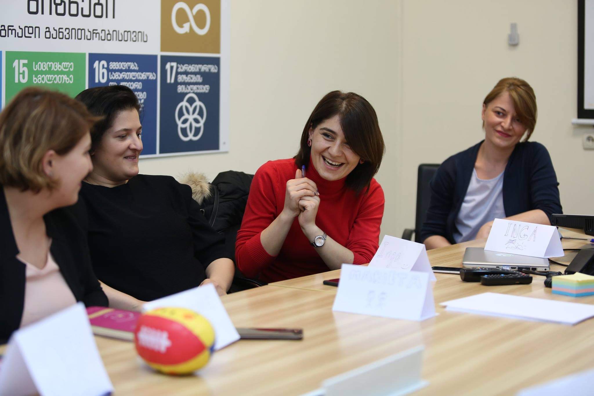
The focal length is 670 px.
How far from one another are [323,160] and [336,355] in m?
1.16

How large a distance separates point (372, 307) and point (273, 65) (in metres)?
2.54

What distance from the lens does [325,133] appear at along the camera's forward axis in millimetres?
2248

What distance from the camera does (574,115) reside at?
4.20 metres

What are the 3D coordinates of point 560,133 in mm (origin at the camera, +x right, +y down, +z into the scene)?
(1680, -414, 4238)

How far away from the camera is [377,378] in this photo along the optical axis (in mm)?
1002

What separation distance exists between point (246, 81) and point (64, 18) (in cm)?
114

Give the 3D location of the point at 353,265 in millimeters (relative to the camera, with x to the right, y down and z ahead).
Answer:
(126, 150, 1470)

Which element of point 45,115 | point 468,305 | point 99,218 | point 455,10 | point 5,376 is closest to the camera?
point 5,376

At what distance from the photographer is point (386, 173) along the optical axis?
4.80 m

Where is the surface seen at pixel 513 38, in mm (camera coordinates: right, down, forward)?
(1413, -1039, 4336)

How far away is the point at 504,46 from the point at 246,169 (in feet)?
6.58

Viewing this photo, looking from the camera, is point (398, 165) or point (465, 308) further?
point (398, 165)

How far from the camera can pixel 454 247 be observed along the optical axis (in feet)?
8.14

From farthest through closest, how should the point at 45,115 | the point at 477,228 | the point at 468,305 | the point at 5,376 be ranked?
the point at 477,228, the point at 468,305, the point at 45,115, the point at 5,376

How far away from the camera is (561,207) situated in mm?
2791

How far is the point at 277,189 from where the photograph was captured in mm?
2314

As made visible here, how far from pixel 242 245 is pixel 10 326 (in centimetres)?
104

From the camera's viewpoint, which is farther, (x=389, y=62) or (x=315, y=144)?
(x=389, y=62)

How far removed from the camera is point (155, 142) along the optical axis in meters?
3.13

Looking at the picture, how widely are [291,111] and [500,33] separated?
1.58m

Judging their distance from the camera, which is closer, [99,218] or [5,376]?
[5,376]

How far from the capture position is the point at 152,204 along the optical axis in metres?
2.16
